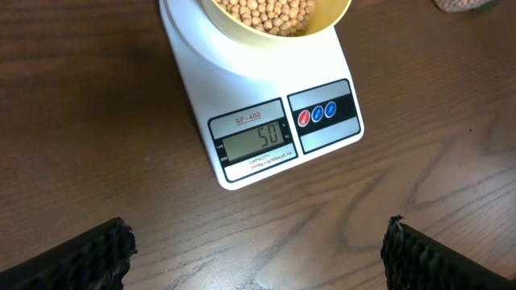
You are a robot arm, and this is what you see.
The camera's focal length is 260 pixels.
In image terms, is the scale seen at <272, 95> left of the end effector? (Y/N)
N
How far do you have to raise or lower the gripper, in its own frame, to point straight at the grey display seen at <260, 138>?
down: 2.0 centimeters
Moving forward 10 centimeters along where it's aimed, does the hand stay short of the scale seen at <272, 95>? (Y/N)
Y
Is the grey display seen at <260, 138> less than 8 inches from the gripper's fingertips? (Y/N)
Y
